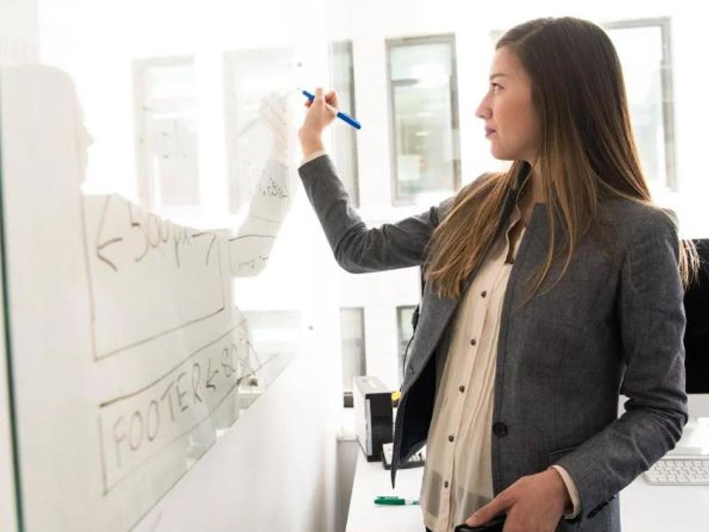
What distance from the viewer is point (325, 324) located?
2.11 metres

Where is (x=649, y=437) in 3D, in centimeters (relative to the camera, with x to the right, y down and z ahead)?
(42, 25, 93)

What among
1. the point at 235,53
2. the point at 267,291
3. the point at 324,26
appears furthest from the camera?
the point at 324,26

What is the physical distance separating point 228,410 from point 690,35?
2.11 metres

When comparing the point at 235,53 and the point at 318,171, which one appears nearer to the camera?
the point at 235,53

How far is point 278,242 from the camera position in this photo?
1.26m

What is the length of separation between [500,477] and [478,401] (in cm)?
12

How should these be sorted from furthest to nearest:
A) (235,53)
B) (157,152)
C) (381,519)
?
1. (381,519)
2. (235,53)
3. (157,152)

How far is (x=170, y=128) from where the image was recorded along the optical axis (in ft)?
2.28

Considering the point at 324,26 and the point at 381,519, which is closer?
the point at 381,519

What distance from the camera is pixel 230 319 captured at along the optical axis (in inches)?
35.6

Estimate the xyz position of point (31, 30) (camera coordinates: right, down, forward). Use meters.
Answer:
(-0.22, -0.16, 0.44)

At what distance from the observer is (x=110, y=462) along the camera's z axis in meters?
0.54

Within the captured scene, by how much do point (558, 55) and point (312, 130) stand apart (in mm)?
494

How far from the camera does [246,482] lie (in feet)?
3.56

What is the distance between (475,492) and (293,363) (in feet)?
1.84

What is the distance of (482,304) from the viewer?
1075mm

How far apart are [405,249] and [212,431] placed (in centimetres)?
59

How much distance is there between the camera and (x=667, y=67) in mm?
2246

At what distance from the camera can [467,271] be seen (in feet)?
3.60

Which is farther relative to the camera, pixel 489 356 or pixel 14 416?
pixel 489 356

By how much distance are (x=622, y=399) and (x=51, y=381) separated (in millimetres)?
1484

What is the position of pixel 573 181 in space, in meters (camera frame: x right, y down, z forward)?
(0.34, -0.13, 1.00)
